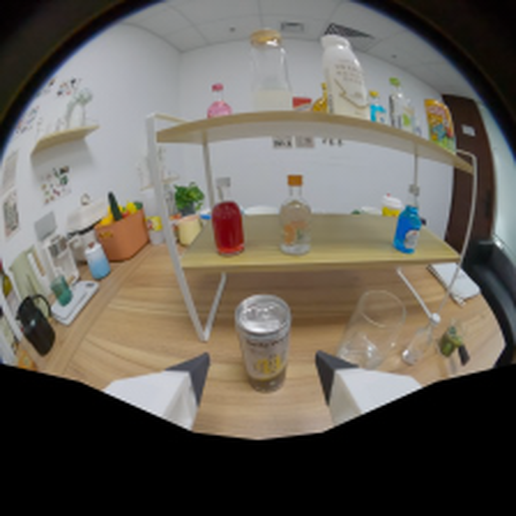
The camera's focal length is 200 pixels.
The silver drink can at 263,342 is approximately 48 mm in width.
